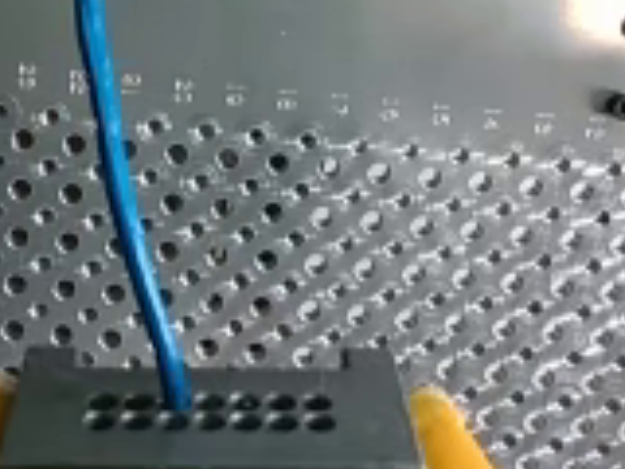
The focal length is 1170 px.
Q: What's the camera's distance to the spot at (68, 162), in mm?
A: 450mm.
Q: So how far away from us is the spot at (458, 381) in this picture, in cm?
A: Looks like 49.3cm.
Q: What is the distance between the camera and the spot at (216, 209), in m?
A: About 0.463m.
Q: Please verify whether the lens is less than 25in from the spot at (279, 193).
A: yes
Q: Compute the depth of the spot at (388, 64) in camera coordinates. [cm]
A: 45.1cm, roughly.
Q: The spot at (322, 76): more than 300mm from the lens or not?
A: yes
